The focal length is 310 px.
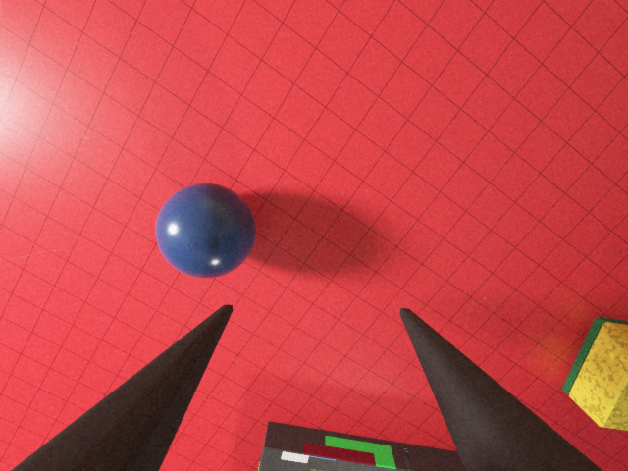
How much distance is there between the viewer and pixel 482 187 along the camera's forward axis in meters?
0.210

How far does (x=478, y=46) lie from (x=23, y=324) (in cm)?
37.0

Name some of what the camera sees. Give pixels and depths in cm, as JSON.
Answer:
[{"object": "ball", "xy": [205, 231], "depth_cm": 16.1}]

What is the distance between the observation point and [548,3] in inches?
7.10

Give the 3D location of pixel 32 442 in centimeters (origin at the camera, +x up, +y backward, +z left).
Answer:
(-17.8, -27.0, 24.3)

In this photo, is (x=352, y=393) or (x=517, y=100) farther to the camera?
(x=352, y=393)

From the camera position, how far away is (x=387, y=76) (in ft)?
0.626

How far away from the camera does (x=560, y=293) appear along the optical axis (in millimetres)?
233

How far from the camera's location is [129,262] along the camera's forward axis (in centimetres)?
22.4

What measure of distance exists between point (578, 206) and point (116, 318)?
13.45 inches

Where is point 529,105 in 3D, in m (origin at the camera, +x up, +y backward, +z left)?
(0.081, -0.196, -0.135)

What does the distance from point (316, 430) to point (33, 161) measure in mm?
289

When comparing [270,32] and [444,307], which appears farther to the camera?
[444,307]

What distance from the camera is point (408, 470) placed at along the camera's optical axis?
248 mm

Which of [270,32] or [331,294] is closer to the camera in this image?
[270,32]

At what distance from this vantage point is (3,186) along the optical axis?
8.21 inches

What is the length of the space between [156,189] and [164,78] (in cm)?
7.0

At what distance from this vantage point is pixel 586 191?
8.31 inches
